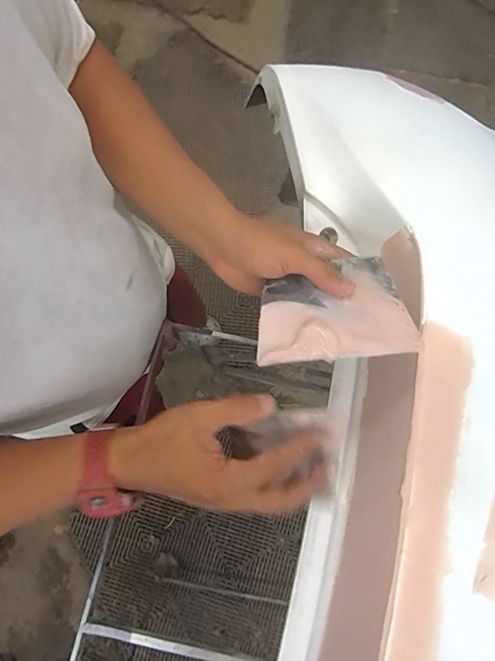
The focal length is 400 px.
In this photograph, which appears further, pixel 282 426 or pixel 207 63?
pixel 207 63

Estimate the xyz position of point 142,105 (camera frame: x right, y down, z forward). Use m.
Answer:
(-0.100, -0.213, 0.383)

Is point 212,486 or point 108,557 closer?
point 212,486

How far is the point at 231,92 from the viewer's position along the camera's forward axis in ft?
5.517

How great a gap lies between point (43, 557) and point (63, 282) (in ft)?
4.742

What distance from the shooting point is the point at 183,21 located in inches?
65.09

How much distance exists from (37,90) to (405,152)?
479mm

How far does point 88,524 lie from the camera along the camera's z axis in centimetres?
134.4

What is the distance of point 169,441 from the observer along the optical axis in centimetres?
32.8

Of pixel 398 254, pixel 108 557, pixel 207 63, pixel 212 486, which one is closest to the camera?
pixel 212 486

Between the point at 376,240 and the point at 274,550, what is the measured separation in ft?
3.900

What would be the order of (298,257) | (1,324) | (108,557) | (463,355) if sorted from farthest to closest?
(108,557), (463,355), (298,257), (1,324)

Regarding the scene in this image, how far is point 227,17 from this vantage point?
1706 millimetres

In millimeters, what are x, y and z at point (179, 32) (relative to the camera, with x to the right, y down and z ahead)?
(-280, -1228, 1666)

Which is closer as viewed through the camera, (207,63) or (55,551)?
(55,551)

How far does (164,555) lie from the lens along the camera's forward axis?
1.335 m

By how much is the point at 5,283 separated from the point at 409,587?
402mm

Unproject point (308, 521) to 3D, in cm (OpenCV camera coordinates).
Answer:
(6.6, 20.7, 43.9)

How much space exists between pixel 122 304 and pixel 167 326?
0.429ft

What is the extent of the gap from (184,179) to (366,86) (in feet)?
1.224

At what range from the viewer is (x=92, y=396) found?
433mm

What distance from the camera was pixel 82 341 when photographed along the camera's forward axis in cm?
34.9

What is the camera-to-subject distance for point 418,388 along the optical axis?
0.385 m
